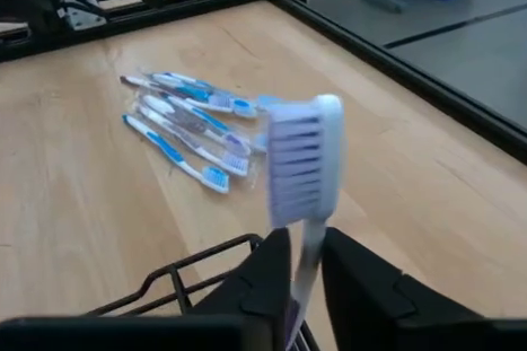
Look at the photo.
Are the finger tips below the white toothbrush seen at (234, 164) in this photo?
Yes.

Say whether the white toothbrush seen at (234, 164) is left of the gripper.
yes

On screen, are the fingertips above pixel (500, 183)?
No.

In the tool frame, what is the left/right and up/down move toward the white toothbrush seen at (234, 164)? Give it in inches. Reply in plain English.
It's 1.7 inches to the left and 1.9 inches down in the gripper's frame.

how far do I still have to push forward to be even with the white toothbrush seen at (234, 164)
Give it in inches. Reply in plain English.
It's 8.7 inches.

